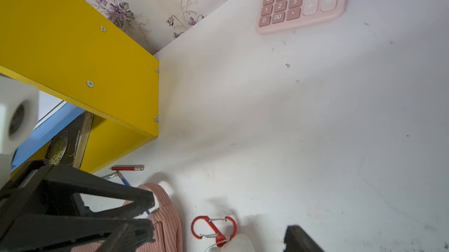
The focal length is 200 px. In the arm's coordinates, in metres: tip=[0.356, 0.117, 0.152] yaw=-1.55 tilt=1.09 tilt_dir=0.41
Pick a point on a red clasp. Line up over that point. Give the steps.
Red clasp: pixel (220, 238)
Spot straight below the gripper: (295, 237)
Gap right in the image ≈ -0.081 m
Gap up in the image ≈ -0.002 m
Image right, in the arm's axes = (cos(yaw), sin(yaw)) = (cos(-1.55), sin(-1.55)) = (0.021, -1.000)
Image up, in the arm's axes = (-sin(yaw), cos(yaw)) = (1.000, 0.021)
Move = gap right · image right + gap up · image up = -0.081 · (0.021, -1.000) + (-0.002) · (1.000, 0.021) = (-0.004, 0.081) m
New position = tip + move = (0.356, 0.117) + (-0.004, 0.081) = (0.352, 0.198) m
Distance to move = √((-0.004)² + 0.081²) = 0.081 m
Lined up to begin with (within 0.02 m)? 0.081 ≥ 0.02, so no
